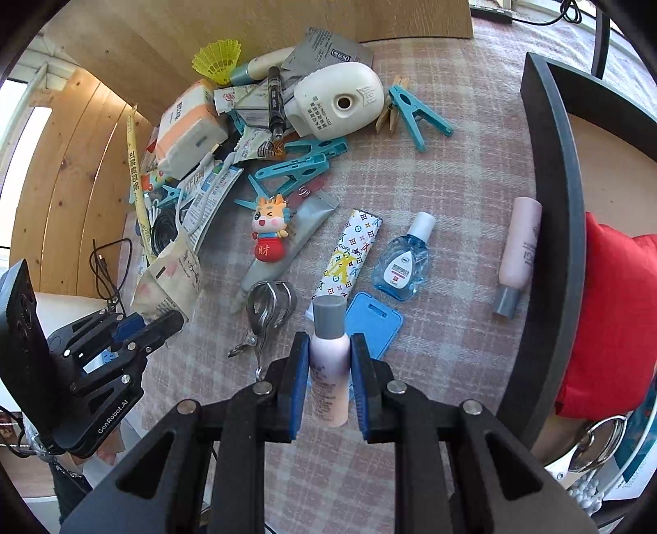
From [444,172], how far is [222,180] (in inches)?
7.03

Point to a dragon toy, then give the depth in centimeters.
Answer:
(268,230), 16.4 centimeters

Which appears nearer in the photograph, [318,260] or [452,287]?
[452,287]

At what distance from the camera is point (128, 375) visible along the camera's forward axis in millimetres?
106

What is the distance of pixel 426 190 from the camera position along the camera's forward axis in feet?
0.482

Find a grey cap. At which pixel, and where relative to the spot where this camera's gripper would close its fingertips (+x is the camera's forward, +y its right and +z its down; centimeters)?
[330, 319], offset (-2.6, -0.1, -1.8)

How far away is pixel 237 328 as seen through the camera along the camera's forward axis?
0.200 m

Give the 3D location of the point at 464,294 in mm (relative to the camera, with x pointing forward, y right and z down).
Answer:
(133, 79, 12)

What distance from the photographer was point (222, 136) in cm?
21.0

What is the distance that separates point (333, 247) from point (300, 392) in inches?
4.28

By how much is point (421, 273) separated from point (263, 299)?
0.101 m

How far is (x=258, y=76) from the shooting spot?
19.9 cm

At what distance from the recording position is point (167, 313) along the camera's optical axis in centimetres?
15.1

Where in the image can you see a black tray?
(554, 213)

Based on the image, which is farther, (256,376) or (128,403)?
(256,376)

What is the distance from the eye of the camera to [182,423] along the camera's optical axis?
0.175ft

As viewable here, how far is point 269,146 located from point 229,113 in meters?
0.083

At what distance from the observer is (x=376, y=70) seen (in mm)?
167

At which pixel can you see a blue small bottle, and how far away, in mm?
(404, 263), 134 mm

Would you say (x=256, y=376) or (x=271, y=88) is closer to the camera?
(x=271, y=88)

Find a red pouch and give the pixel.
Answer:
(607, 320)

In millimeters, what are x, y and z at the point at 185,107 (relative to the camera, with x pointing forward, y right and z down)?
(191, -150, -175)
